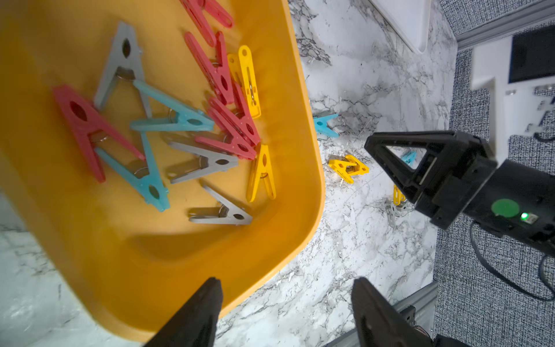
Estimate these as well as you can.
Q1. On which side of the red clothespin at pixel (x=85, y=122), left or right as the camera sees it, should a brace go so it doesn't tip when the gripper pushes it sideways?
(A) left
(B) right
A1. (A)

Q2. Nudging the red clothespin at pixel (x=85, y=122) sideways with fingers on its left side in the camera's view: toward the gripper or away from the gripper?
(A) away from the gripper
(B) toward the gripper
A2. (B)

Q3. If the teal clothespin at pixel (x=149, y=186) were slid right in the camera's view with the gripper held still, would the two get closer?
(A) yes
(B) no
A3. (A)

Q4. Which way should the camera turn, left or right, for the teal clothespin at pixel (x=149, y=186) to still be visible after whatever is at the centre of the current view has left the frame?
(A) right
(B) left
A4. (B)

